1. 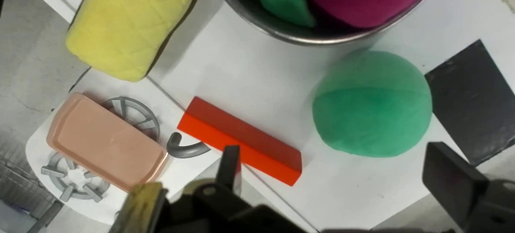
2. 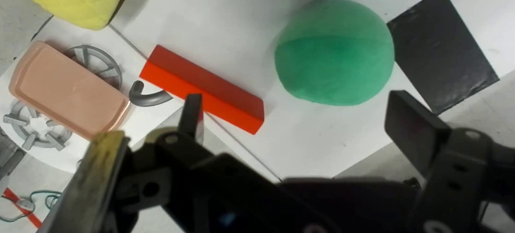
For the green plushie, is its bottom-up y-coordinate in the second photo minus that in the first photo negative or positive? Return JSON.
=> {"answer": "positive"}
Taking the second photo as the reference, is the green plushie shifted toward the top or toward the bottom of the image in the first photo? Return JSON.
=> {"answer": "toward the bottom"}
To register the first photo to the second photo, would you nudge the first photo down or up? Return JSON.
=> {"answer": "up"}
